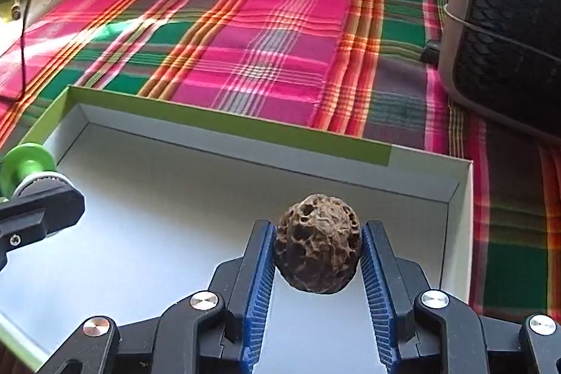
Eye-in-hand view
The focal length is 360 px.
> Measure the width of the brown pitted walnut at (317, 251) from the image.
about 2.7 centimetres
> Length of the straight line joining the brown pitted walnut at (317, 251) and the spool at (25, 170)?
about 13.7 centimetres
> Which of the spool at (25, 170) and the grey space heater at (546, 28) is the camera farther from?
the grey space heater
